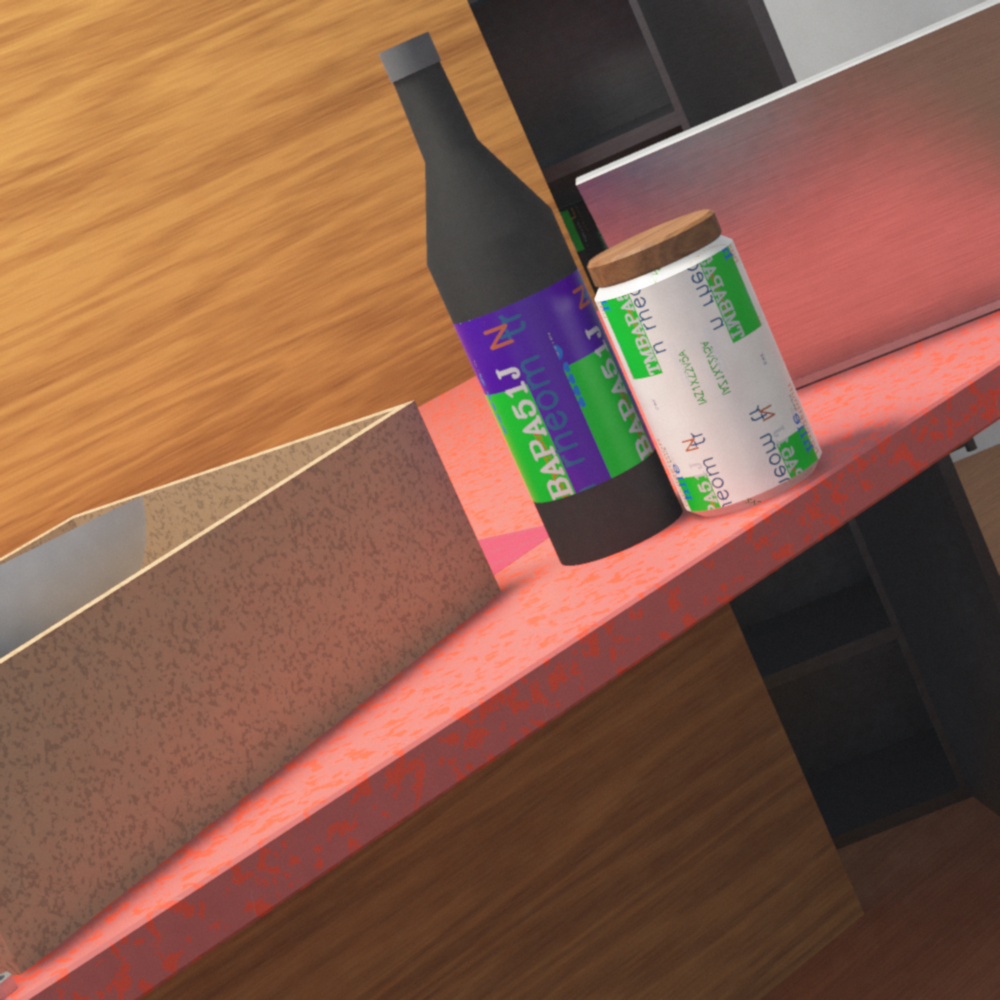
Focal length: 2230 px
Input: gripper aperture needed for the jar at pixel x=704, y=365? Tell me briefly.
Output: Around 8.0 centimeters across.
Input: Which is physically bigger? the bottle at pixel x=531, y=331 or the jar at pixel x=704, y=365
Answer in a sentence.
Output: The bottle wins.
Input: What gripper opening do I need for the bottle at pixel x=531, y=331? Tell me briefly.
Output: Roughly 7.4 centimeters.
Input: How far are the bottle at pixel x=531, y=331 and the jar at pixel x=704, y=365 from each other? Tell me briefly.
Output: Straight line: 9.7 centimeters.
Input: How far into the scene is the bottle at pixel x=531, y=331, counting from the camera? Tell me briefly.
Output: Around 121.1 centimeters.
